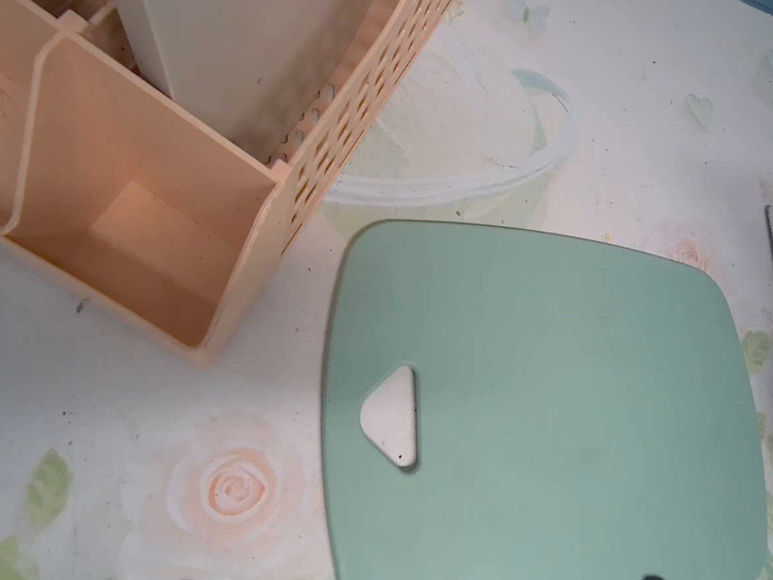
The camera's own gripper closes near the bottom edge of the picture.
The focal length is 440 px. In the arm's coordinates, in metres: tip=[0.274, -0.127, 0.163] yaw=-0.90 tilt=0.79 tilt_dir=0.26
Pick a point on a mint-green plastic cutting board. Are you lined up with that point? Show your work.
Mint-green plastic cutting board: at (587, 479)
Spot straight below the gripper: (316, 493)
Gap right in the image ~ 0.176 m
Gap up in the image ~ 0.001 m
Image right, in the arm's axes = (cos(yaw), sin(yaw)) = (cos(-0.90), sin(-0.90)) = (0.622, -0.783)
Image up, in the arm's axes = (-sin(yaw), cos(yaw)) = (0.783, 0.622)
Move = gap right * image right + gap up * image up = 0.176 * (0.622, -0.783) + 0.001 * (0.783, 0.622) = (0.110, -0.137) m
New position = tip + move = (0.274, -0.127) + (0.110, -0.137) = (0.384, -0.264) m
Length of the move = sqrt(0.110**2 + (-0.137)**2) = 0.176 m
Lined up (within 0.02 m)? 0.176 >= 0.02, so no
